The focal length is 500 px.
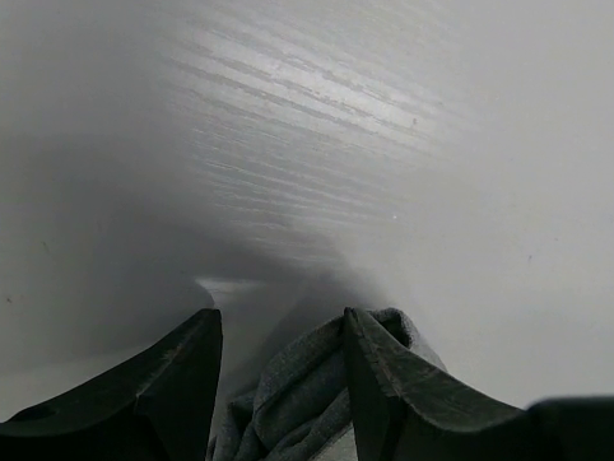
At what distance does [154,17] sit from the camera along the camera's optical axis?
10.8 cm

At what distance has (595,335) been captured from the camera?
0.247 m

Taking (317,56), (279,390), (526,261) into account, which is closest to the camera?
(317,56)

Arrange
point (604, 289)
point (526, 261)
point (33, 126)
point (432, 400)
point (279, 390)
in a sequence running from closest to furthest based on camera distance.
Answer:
point (432, 400), point (33, 126), point (279, 390), point (526, 261), point (604, 289)

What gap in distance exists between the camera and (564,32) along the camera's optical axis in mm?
158

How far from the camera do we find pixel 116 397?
7.9 cm

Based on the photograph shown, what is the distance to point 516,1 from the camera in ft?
0.475

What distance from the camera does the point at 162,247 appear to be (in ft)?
0.431

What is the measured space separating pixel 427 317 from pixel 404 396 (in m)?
0.112

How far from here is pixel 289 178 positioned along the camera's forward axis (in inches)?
5.47

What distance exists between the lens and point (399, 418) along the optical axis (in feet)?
0.248

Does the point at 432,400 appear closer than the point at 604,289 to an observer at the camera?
Yes

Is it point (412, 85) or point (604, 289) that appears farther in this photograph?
point (604, 289)

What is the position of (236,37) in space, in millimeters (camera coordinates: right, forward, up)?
(-16, 117, 44)

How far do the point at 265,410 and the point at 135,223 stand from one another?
2.75 inches

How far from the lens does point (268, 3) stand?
0.382 ft

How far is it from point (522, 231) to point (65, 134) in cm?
15.9

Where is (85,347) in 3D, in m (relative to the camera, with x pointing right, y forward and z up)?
(-0.061, 0.133, -0.032)

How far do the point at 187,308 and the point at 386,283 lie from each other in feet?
0.224

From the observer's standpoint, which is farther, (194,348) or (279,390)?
(279,390)

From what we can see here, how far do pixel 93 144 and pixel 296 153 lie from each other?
51 millimetres

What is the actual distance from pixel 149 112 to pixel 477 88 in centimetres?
9.6

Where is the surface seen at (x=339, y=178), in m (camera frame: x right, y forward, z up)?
(0.009, 0.146, 0.015)
